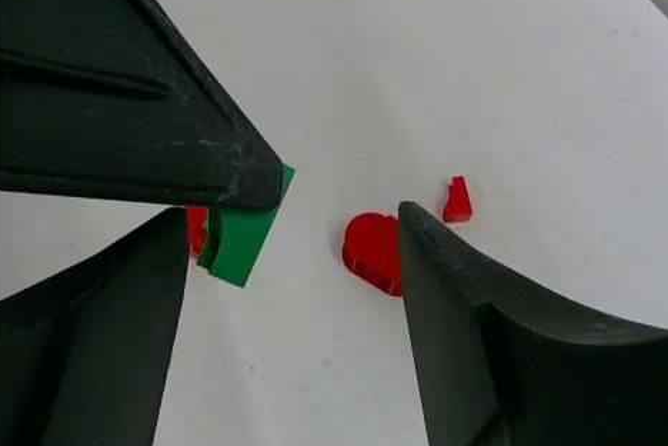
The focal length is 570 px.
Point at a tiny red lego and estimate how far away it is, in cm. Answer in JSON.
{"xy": [458, 200], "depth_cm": 42.3}
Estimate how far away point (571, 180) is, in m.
0.45
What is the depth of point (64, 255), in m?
0.41
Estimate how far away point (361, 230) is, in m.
0.39
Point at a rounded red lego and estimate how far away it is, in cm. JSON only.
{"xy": [373, 252], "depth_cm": 38.5}
